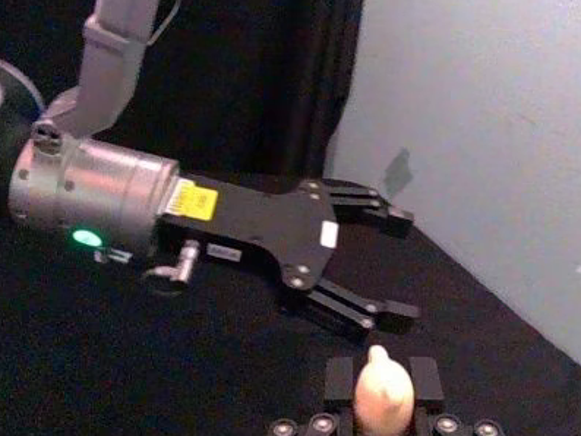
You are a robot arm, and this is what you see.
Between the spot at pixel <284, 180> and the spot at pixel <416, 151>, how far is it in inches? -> Approximately 7.7 inches
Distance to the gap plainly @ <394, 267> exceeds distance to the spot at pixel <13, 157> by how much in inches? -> Approximately 11.9 inches
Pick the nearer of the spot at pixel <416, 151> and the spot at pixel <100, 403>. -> The spot at pixel <100, 403>
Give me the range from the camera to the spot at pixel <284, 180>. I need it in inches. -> Approximately 32.8 inches
